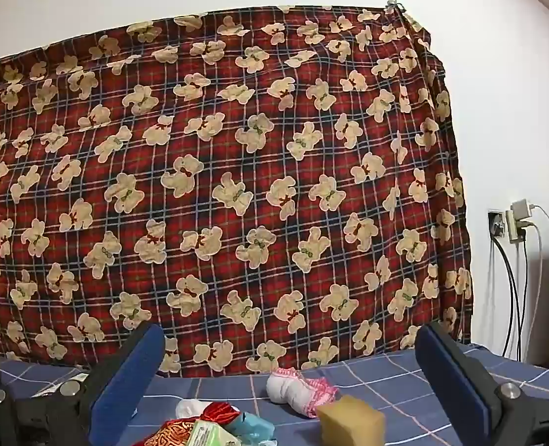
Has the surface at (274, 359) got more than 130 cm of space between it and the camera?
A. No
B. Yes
A
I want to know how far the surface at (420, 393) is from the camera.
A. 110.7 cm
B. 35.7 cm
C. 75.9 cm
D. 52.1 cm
B
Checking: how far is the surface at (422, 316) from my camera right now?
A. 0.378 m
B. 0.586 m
B
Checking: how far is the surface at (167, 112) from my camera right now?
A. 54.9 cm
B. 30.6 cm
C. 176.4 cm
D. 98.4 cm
A
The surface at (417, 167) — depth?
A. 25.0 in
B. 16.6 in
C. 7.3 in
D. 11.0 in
A
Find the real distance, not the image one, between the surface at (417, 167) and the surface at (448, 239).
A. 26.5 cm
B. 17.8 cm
B
